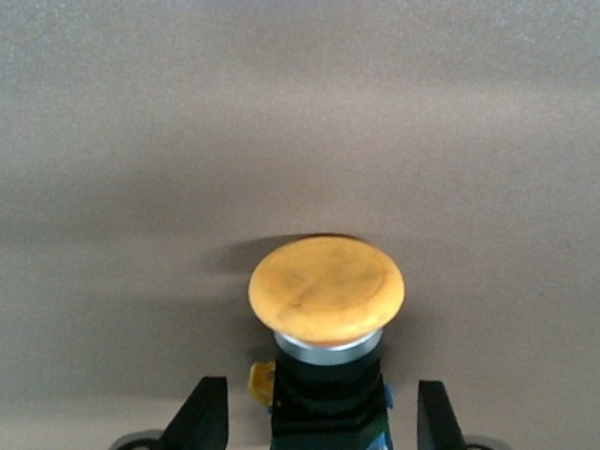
The real width of the button near x=327, y=342 is roughly 0.04m.
